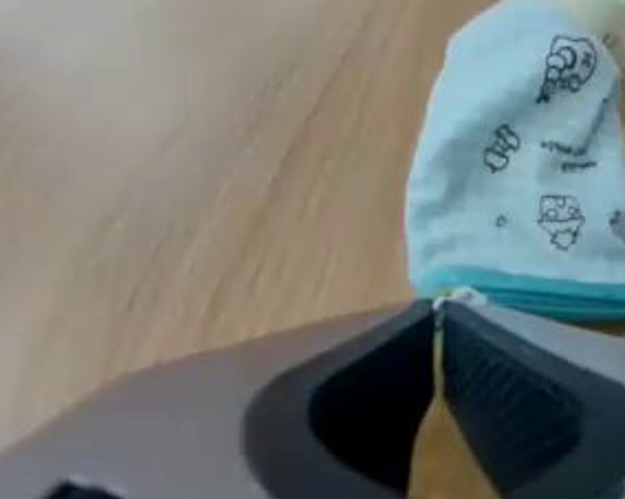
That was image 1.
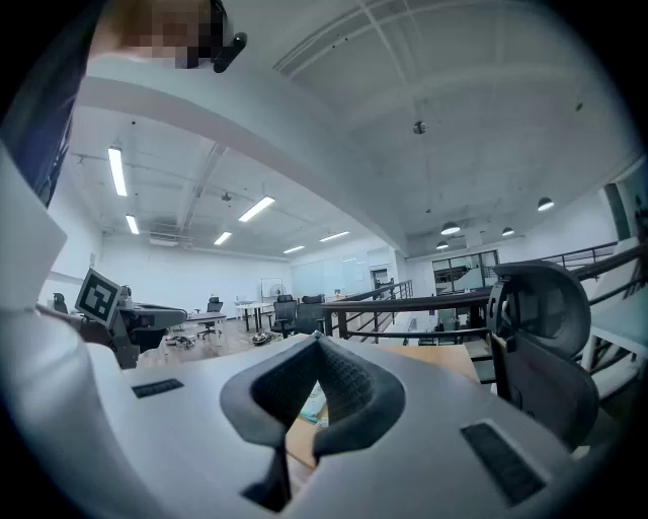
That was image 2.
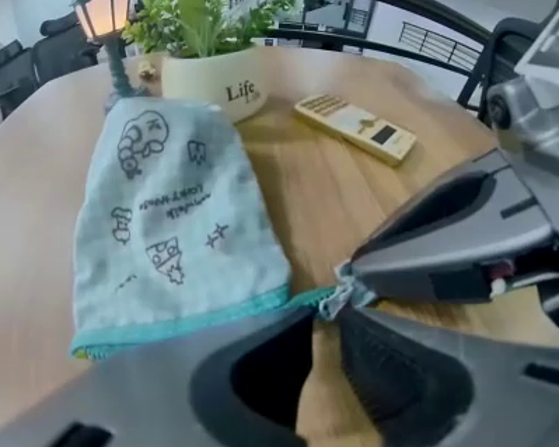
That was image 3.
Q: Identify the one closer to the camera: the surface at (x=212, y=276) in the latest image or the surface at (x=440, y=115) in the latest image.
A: The surface at (x=212, y=276) in the latest image is in front.
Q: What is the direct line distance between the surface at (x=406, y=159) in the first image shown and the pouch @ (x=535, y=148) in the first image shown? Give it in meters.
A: It comes to 0.069 metres.
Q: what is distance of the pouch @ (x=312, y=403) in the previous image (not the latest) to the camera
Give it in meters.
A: The camera is 0.377 metres from the pouch @ (x=312, y=403) in the previous image (not the latest).
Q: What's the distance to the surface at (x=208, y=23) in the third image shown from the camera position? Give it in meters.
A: 0.162 metres or so.
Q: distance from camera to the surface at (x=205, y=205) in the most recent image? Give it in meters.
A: The surface at (x=205, y=205) in the most recent image sits about 0.143 metres away.
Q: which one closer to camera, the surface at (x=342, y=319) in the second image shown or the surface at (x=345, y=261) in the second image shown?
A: I'd say the surface at (x=342, y=319) in the second image shown.
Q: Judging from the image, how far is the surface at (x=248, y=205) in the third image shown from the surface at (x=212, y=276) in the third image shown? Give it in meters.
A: It's about 0.050 metres.
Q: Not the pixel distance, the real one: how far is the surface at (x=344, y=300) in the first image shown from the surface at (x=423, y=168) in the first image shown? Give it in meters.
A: It comes to 0.068 metres.
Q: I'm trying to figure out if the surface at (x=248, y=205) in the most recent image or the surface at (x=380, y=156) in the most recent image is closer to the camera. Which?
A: That would be the surface at (x=248, y=205) in the most recent image.
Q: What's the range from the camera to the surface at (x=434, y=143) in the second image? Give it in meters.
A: Around 2.046 metres.
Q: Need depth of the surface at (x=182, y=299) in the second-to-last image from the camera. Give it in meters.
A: The surface at (x=182, y=299) in the second-to-last image sits about 3.587 metres away.
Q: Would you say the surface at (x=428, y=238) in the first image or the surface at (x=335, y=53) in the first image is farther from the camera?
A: The surface at (x=335, y=53) in the first image sits farther back.
